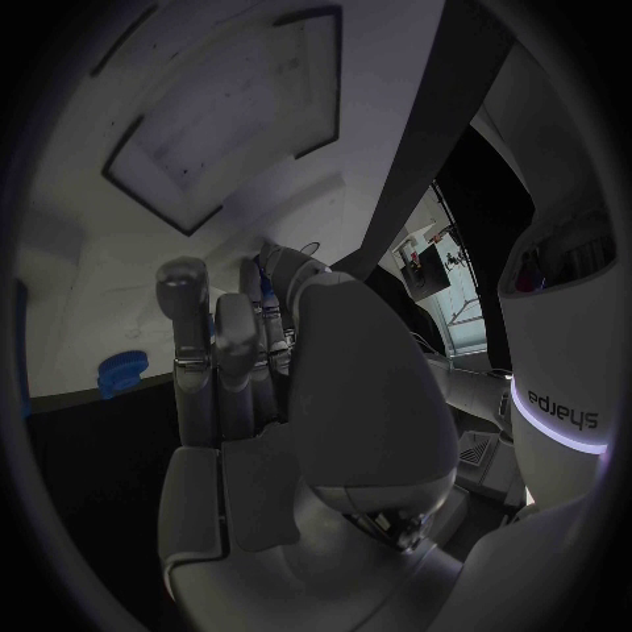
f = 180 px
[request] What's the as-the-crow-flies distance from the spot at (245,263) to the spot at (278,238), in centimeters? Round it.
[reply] 3
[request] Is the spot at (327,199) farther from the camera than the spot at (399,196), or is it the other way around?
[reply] spot at (399,196)
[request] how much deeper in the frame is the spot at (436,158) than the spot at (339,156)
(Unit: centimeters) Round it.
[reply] 5
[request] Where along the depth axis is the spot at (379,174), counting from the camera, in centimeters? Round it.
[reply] 12
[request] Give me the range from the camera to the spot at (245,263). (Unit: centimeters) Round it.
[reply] 13
